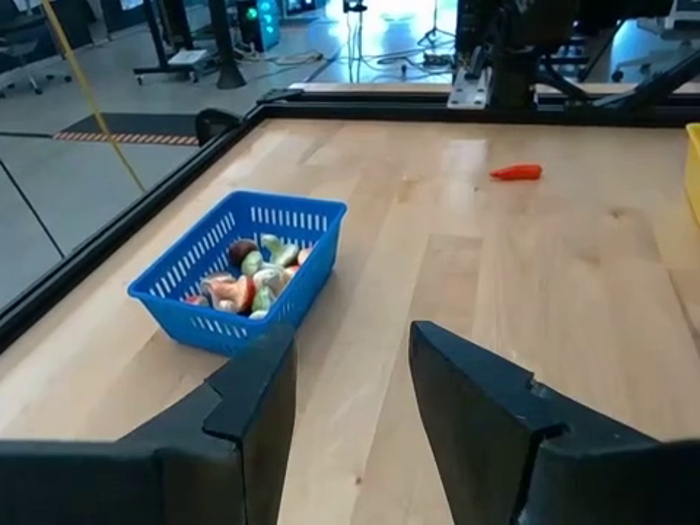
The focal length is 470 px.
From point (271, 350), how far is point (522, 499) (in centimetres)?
4.6

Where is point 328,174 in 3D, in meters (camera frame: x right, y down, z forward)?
(-0.027, -0.105, 0.568)

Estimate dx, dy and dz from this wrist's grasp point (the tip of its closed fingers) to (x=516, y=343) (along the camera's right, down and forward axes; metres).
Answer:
(0.114, 0.036, 0.227)

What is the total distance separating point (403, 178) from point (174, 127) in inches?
114.40

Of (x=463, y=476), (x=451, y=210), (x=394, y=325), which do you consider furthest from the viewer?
(x=451, y=210)

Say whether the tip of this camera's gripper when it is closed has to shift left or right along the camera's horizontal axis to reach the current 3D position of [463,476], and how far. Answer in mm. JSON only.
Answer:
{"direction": "right", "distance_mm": 18}

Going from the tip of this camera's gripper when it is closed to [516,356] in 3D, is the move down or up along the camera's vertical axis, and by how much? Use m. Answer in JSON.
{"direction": "down", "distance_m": 0.043}

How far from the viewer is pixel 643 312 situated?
35.5 cm

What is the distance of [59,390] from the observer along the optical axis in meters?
0.320

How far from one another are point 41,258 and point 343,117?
182.8 cm

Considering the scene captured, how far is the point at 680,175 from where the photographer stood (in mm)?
511

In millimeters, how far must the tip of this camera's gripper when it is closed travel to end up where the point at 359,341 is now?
239

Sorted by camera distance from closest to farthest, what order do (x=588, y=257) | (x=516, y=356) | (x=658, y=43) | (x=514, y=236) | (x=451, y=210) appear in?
(x=516, y=356) < (x=588, y=257) < (x=514, y=236) < (x=451, y=210) < (x=658, y=43)

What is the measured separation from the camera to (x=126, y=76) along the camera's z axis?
4.132 m

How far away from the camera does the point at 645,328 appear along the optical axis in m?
0.343

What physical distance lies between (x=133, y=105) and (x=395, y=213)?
3.658 metres

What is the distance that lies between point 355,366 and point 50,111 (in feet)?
13.954

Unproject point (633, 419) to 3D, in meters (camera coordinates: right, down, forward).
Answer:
(0.163, 0.091, 0.286)

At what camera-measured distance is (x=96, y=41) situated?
5046 mm

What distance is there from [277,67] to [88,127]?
5.095 feet

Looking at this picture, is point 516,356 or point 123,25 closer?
point 516,356

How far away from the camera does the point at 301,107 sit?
727 mm

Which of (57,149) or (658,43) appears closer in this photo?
(57,149)

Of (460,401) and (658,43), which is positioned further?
(658,43)

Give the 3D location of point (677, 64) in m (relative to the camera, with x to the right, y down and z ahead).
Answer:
(0.381, -0.231, 0.586)

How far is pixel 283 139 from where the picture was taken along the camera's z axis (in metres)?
0.669

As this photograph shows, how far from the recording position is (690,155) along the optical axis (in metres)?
0.461
